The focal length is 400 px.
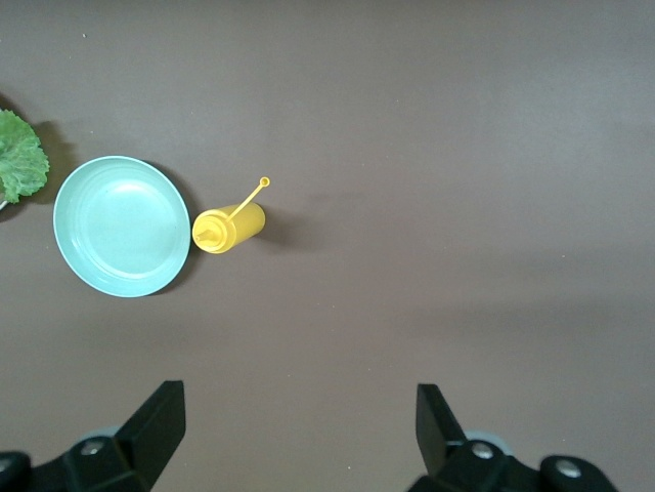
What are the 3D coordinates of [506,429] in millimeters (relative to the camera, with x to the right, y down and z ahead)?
(264, 273, 589)

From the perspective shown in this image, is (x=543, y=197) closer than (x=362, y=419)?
Yes

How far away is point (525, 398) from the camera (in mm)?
579

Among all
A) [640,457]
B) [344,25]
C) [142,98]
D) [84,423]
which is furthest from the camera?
[84,423]

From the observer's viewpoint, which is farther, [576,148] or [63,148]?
[63,148]

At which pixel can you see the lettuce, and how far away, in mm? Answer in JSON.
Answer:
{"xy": [20, 155], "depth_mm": 534}

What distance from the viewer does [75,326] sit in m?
0.609

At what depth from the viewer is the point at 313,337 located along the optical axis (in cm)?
58.4

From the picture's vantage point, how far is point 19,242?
592mm

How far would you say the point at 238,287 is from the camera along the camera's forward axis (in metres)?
0.579

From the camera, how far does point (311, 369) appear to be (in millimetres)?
594

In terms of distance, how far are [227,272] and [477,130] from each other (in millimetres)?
395

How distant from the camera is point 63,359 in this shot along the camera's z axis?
621mm

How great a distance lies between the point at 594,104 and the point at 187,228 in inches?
22.04

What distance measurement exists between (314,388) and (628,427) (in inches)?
18.29

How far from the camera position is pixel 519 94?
0.507 m

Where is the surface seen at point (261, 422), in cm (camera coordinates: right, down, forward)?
(-10.7, 27.3, 61.6)

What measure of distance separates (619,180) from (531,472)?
549 millimetres
